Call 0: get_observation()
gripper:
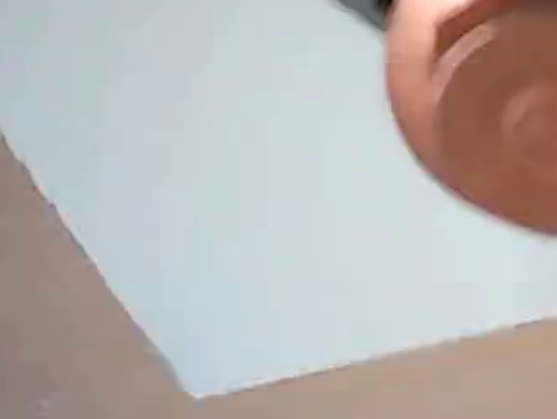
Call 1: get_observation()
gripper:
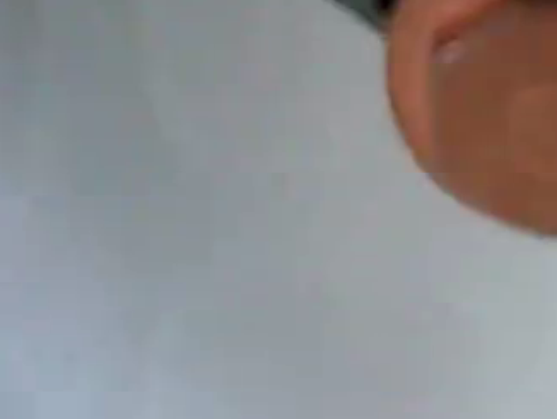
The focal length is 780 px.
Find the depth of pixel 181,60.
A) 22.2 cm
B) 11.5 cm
A) 22.2 cm
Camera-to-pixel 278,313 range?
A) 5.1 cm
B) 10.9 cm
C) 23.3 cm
C) 23.3 cm
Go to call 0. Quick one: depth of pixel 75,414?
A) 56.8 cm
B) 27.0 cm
B) 27.0 cm
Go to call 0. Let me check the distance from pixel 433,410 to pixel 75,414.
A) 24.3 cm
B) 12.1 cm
B) 12.1 cm
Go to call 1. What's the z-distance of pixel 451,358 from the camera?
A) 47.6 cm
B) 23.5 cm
B) 23.5 cm
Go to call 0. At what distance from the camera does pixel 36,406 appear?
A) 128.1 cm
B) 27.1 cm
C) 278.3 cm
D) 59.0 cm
B) 27.1 cm
